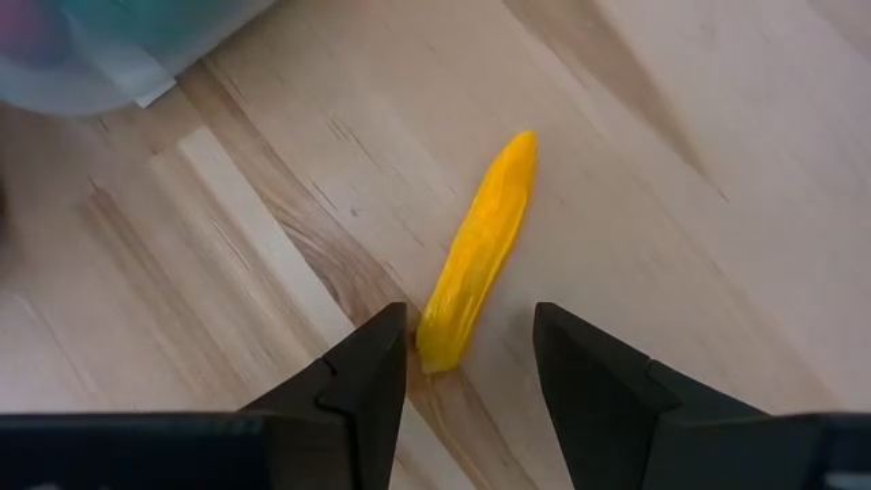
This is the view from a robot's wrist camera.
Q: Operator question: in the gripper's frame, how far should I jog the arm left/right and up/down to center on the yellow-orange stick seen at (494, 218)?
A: right by 4 millimeters and up by 25 millimeters
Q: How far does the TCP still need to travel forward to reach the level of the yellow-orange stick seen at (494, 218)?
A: 11 millimeters
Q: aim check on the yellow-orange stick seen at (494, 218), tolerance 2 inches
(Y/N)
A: Y
